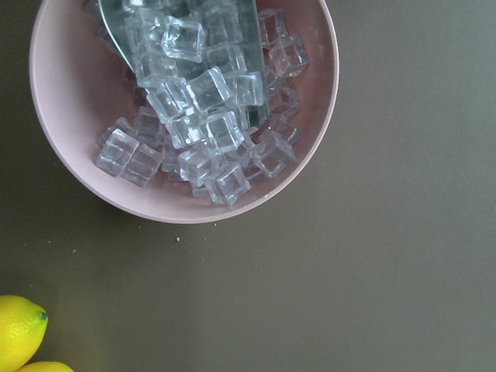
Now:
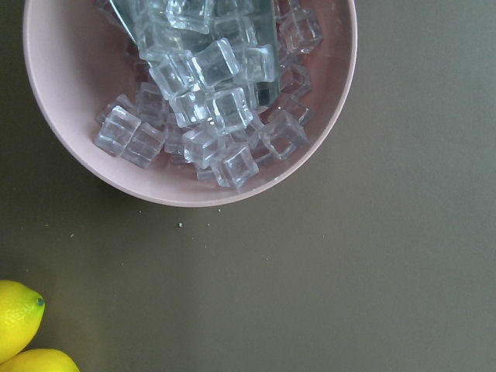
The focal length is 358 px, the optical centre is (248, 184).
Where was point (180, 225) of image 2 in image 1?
[177, 239]
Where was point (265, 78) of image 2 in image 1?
[255, 102]
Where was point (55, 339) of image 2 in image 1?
[57, 351]
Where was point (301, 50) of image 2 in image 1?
[289, 74]
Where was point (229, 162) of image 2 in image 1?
[222, 180]
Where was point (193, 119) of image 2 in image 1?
[188, 141]
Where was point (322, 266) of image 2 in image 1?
[315, 277]
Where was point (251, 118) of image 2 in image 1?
[242, 139]
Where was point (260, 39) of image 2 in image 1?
[249, 66]
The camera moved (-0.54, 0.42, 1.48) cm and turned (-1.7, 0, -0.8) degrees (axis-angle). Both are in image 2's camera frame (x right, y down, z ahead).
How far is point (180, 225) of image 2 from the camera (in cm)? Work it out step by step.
Match in image 1: (177, 239)
Lens distortion: small
Corrected for the turn = (177, 239) rotated by (1.7, 0, 0.8) degrees = (177, 227)
Parallax in x = 177 - 180 = -3 px, too small to triangulate
Depth by eye ≈ 32.1 cm
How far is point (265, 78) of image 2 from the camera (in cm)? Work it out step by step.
Match in image 1: (255, 102)
Lens distortion: small
Corrected for the turn = (255, 102) rotated by (1.7, 0, 0.8) degrees = (256, 91)
Parallax in y = 91 - 78 = 13 px
Pixels from centre = 91 - 184 = -93 px
Depth = (focal length · move down - pixels from centre · move ahead) / parallax = (358 · 0.42 - (-93) · 1.48) / 13 = (150.36 - (-137.64)) / 13 = 288 / 13 = 22.2 cm
